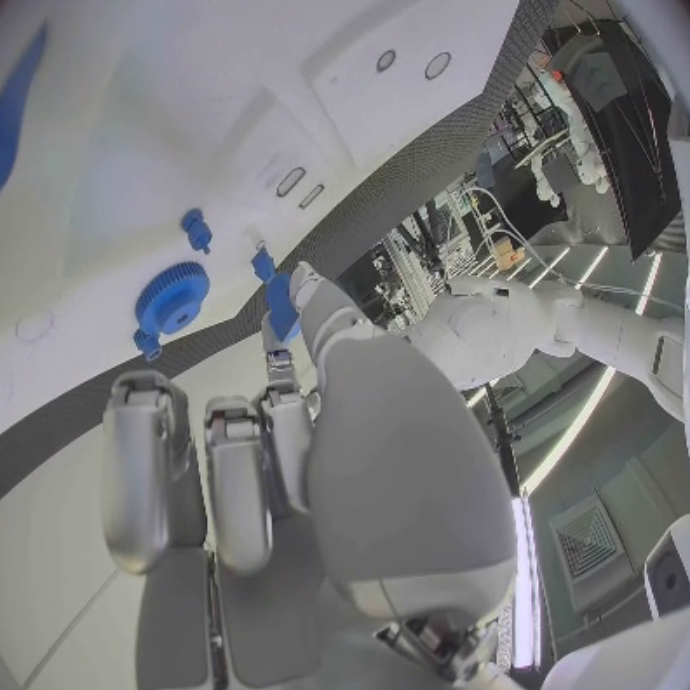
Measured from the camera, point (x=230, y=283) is 23.5 centimetres away.
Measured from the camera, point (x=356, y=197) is 27.6 centimetres away.
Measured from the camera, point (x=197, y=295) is 16.5 centimetres away.
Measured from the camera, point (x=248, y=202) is 14.5 centimetres away.
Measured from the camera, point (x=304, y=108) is 10.4 centimetres away.
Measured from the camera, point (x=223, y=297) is 25.1 centimetres away.
